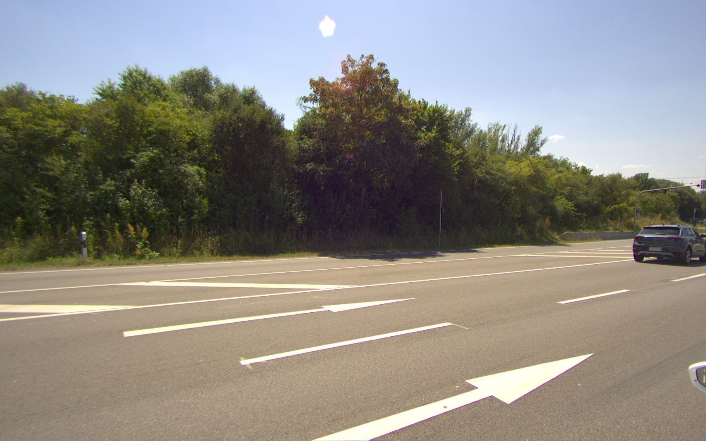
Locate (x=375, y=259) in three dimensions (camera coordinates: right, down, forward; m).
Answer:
(0.74, 1.32, 13.60)

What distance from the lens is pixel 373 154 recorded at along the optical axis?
18176 mm

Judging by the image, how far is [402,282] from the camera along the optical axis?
855cm

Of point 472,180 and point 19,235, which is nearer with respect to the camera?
point 19,235

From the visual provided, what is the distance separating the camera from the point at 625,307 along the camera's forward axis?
20.7 feet

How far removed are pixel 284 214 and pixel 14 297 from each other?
12.5 meters

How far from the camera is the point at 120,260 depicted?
40.0 feet

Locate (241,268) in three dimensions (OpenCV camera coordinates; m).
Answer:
(-3.39, 1.30, 10.70)

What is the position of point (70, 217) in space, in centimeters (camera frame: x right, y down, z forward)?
(-1109, -20, 1409)

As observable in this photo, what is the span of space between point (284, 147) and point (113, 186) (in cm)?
813

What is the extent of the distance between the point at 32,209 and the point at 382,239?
16199 millimetres

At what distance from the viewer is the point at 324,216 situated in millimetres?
19890

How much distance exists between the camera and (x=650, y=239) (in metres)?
14.1

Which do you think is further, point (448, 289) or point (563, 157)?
point (563, 157)

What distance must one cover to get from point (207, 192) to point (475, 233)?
18950mm

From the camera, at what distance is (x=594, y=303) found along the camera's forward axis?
6717 millimetres

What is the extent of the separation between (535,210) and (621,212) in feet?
92.1

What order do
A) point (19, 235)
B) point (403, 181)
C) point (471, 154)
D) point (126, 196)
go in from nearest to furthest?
point (19, 235), point (126, 196), point (403, 181), point (471, 154)

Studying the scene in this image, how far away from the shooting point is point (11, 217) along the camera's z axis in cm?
1351

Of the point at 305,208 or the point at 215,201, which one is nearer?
the point at 215,201

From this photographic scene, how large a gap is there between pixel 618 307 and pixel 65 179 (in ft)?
63.1

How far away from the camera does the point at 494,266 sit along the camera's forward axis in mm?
12057

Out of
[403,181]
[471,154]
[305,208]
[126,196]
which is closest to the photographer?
[126,196]
